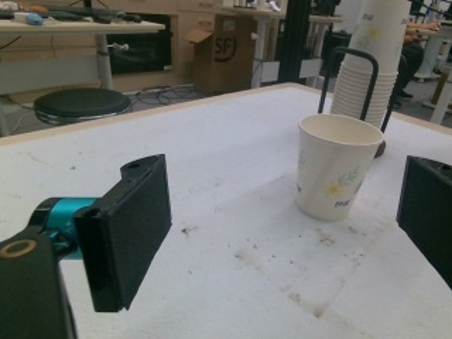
The estimate for the length of the cup at (326, 192) is 10 cm.
